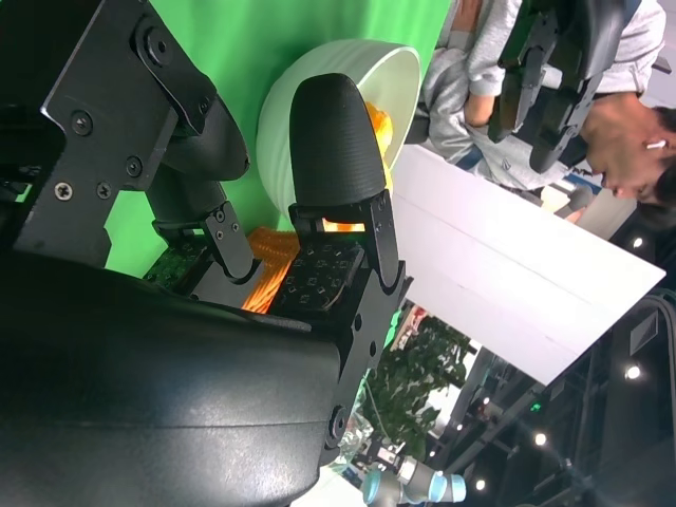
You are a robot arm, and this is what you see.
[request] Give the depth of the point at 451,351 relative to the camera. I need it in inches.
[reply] 164.9 inches
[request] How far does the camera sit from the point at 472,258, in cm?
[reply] 248.3 centimeters
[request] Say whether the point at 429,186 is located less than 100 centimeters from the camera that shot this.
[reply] no
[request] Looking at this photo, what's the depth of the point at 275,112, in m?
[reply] 0.327 meters
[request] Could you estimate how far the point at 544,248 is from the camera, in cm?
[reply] 223.7 centimeters
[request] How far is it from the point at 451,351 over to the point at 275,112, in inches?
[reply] 164.7 inches
